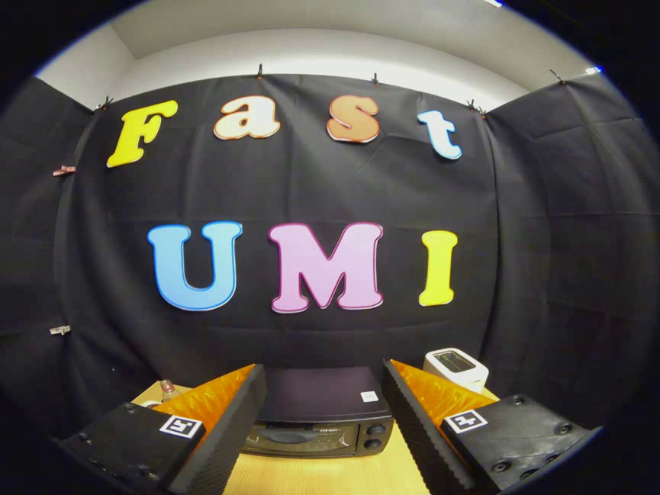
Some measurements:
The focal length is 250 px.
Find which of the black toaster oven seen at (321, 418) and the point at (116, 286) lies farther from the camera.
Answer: the point at (116, 286)
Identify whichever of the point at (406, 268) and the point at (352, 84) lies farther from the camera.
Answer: the point at (352, 84)
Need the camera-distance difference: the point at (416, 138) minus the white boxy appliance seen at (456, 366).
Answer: 43.7 cm
